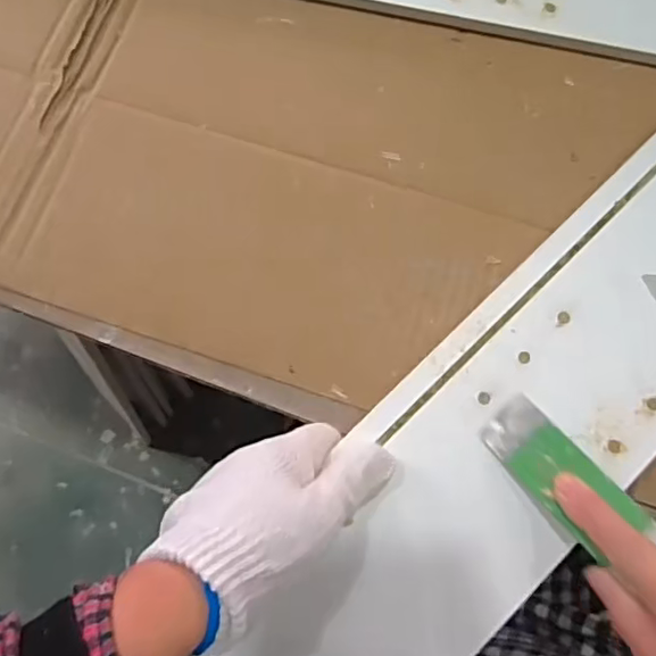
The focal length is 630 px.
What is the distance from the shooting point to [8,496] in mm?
1206

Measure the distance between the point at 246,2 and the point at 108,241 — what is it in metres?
0.18

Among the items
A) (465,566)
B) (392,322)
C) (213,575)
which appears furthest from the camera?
(392,322)

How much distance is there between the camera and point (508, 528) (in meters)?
0.34

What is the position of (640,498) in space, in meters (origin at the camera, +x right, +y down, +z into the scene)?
(0.167, 0.090, 0.343)

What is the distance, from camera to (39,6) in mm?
422

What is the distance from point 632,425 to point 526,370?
61mm

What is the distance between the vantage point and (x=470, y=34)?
385 mm

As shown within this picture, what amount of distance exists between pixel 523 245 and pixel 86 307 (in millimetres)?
265

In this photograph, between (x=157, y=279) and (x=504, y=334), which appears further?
(x=157, y=279)

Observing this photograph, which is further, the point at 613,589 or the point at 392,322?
the point at 392,322

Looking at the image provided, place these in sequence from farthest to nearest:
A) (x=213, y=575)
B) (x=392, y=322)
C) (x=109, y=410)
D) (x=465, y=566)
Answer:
(x=109, y=410)
(x=392, y=322)
(x=465, y=566)
(x=213, y=575)

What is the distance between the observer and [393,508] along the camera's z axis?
34.5cm

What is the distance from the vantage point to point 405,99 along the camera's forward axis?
389 mm

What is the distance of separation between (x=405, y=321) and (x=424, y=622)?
155mm

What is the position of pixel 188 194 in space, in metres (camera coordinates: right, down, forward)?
(-0.088, -0.085, 0.398)

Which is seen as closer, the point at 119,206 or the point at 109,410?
the point at 119,206

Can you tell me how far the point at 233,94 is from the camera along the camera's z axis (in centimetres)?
40.3

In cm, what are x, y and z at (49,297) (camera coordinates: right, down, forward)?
(-16.8, -2.0, 39.6)

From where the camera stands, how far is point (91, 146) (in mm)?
408

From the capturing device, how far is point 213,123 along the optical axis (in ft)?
1.32

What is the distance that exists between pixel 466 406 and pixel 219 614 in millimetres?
155

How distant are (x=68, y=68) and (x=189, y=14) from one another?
8.8cm
